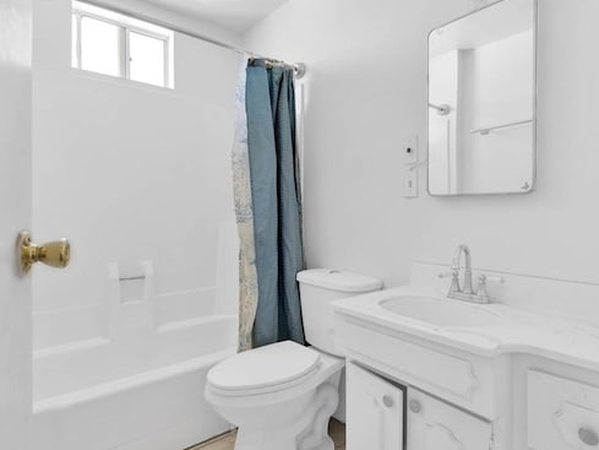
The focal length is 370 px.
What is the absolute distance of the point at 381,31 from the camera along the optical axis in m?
1.67

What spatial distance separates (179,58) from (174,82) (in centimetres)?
17

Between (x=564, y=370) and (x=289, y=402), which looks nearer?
(x=564, y=370)

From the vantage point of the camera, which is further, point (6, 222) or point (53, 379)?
point (53, 379)

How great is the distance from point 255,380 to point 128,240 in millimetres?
1302

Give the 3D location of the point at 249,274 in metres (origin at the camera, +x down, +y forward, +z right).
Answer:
(0.25, 1.91, -0.25)

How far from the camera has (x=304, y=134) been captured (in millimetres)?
2155

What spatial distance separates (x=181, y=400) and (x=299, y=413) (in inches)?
24.2

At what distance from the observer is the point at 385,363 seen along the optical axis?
1.13 metres

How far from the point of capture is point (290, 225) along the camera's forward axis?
6.63ft

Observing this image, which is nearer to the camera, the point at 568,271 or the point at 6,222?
the point at 6,222

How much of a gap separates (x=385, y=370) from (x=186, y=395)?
43.9 inches

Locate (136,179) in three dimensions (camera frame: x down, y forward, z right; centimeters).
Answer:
(-28, 232, -98)

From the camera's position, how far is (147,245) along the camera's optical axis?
235 cm

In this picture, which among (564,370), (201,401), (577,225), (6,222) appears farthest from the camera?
(201,401)

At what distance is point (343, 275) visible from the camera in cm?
181

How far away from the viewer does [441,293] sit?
137 cm

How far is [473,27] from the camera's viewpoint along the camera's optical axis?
128 centimetres

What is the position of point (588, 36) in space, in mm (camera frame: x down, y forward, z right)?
(-555, 1018, 851)

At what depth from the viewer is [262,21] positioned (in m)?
2.47

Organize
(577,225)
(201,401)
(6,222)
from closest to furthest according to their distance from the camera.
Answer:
1. (6,222)
2. (577,225)
3. (201,401)

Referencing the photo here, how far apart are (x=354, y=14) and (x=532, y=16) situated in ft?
3.01

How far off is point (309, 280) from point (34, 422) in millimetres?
1183
